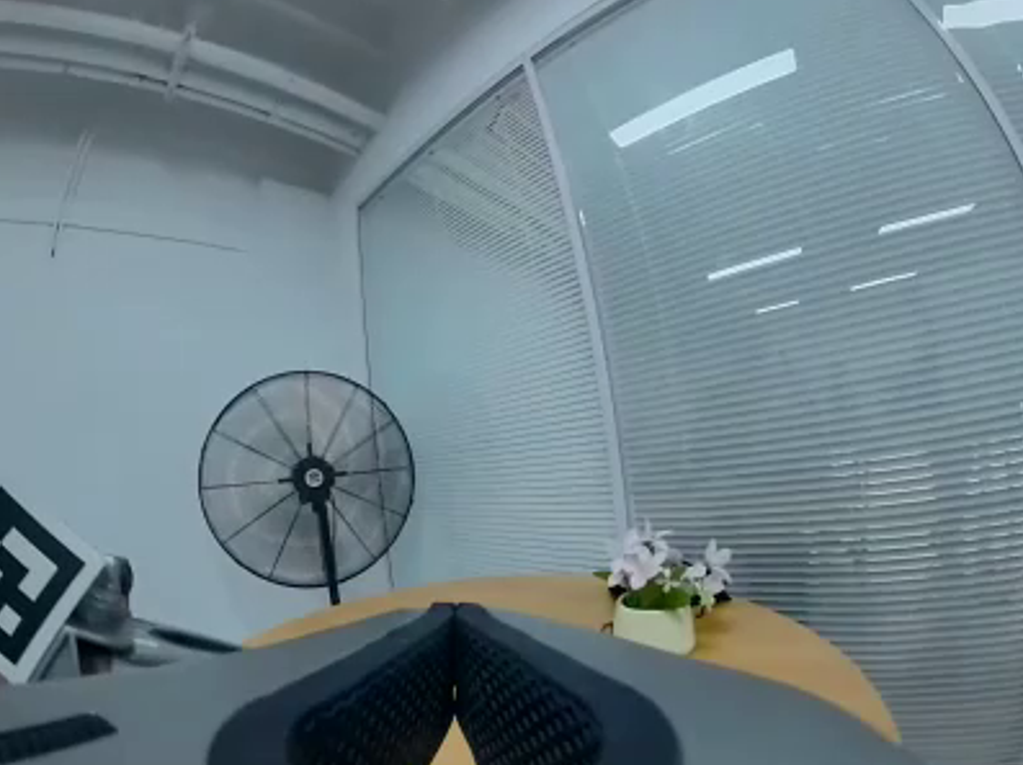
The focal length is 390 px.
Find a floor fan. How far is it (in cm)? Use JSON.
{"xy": [307, 464], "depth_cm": 134.8}
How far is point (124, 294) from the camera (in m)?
1.258
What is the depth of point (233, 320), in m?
1.544
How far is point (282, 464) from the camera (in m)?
1.325
